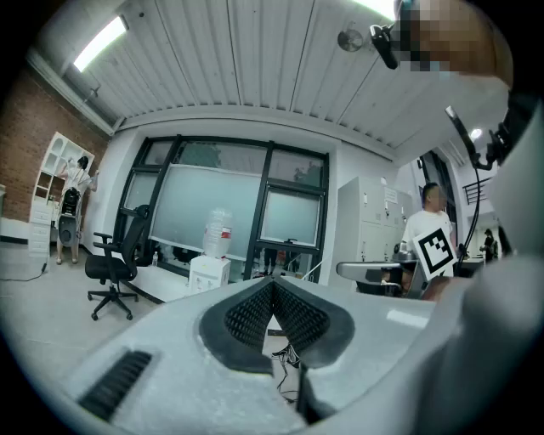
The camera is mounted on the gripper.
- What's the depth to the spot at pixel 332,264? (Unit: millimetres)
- 1308 millimetres
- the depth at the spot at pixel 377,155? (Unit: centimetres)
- 169.5 centimetres
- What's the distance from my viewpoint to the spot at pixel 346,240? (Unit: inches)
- 45.7 inches
